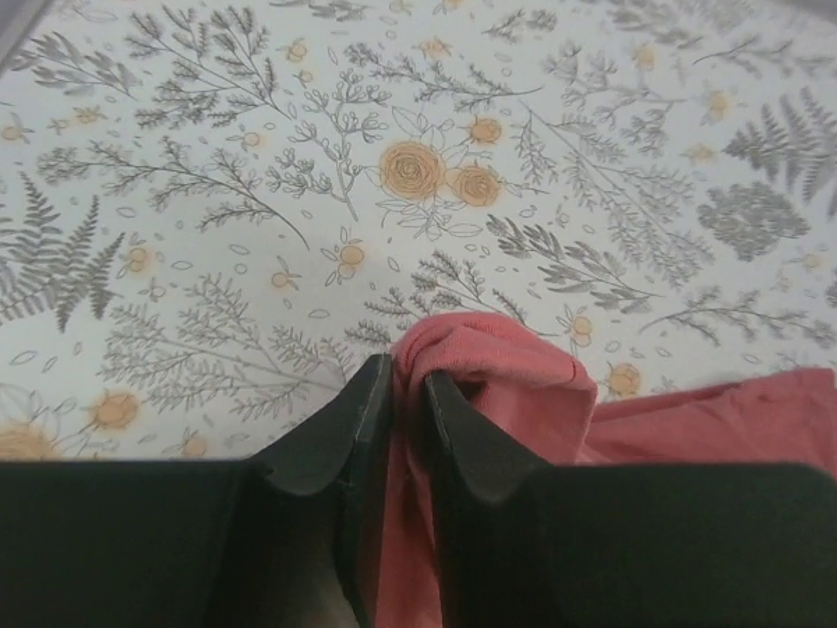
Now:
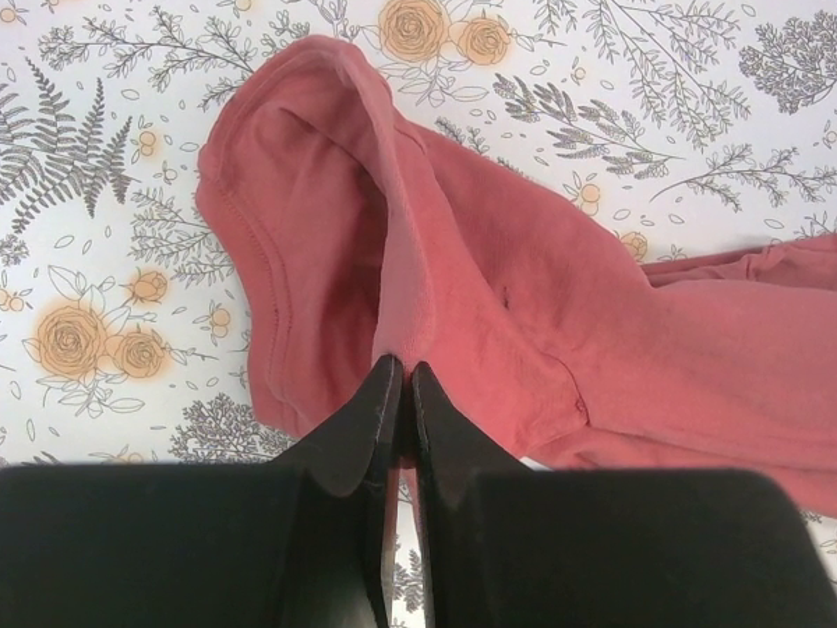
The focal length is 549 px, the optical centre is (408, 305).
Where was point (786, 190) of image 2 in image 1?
[756, 328]
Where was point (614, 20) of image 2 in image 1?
[589, 176]
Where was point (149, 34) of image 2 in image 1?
[155, 159]
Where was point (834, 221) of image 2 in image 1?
[803, 357]
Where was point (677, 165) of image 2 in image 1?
[658, 302]
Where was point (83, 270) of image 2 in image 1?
[39, 389]
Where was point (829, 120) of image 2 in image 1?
[780, 269]
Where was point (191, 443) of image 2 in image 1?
hidden
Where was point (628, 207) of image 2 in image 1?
[618, 339]
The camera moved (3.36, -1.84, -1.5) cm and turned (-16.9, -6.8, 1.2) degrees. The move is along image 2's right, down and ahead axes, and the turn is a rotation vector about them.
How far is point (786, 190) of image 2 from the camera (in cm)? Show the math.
Same point in image 1: (756, 328)
Lens distortion: small
Corrected for the turn = (756, 328) rotated by (16.9, 6.8, -1.2) degrees = (869, 148)
Parallax in x = 869 − 786 = 83 px
Pixels from centre = 869 − 408 = 461 px
Depth = (focal length × move right − pixels from centre × move ahead) / parallax = (549 × 3.36 − 461 × (-1.5)) / 83 = (1844.64 − (-691.5)) / 83 = 2536.14 / 83 = 30.6 cm
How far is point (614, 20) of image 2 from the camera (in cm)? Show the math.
Same point in image 1: (589, 176)
Lens distortion: small
Corrected for the turn = (589, 176) rotated by (16.9, 6.8, -1.2) degrees = (690, -32)
Parallax in x = 690 − 614 = 76 px
Pixels from centre = 690 − 408 = 282 px
Depth = (focal length × move right − pixels from centre × move ahead) / parallax = (549 × 3.36 − 282 × (-1.5)) / 76 = (1844.64 − (-423)) / 76 = 2267.64 / 76 = 29.8 cm
